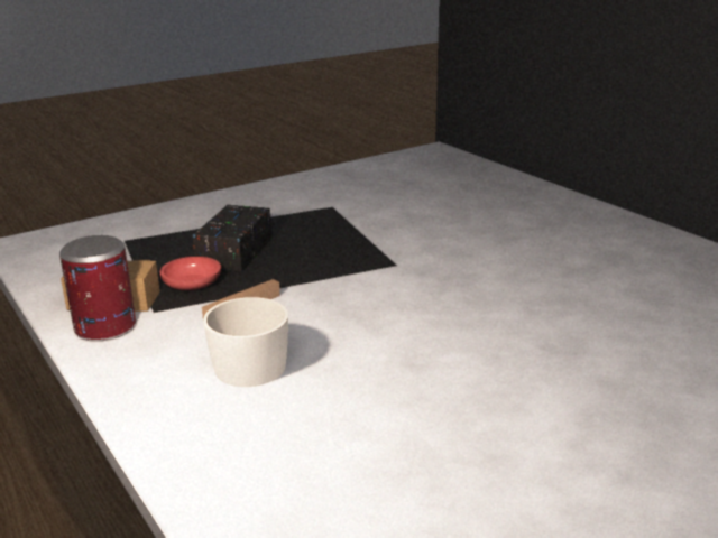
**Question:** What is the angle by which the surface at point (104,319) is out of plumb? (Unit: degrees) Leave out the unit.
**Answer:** 0

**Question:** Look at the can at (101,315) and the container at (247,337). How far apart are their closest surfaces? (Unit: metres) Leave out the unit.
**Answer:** 0.130

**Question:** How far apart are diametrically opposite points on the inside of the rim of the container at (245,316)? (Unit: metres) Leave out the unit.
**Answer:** 0.085

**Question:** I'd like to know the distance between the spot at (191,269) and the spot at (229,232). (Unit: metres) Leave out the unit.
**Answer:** 0.074

